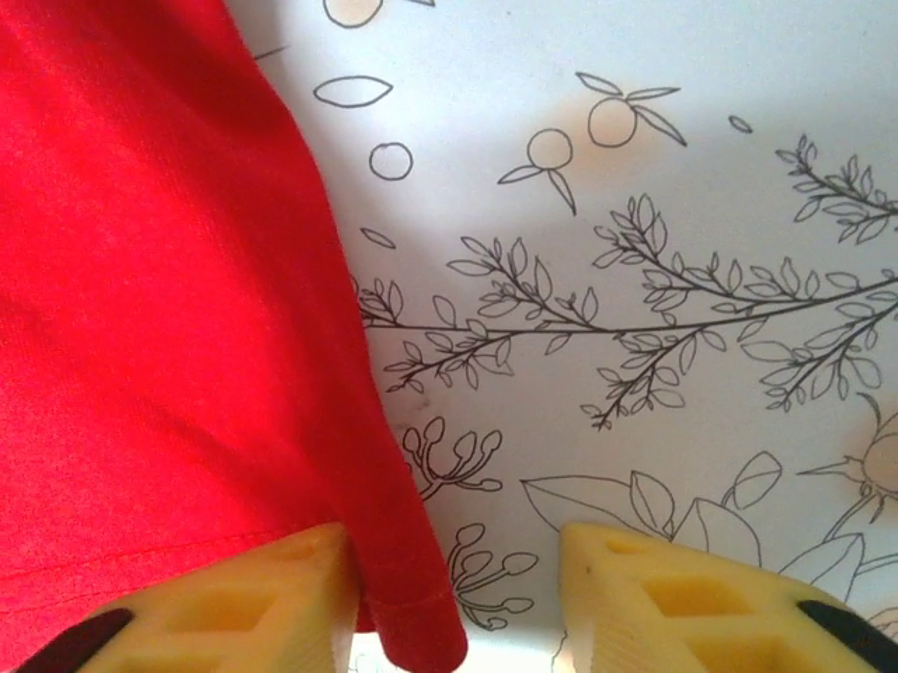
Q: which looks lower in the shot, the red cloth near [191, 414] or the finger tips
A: the finger tips
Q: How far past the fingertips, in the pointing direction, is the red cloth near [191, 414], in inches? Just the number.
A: 0.3
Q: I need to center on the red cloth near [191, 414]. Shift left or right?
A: left
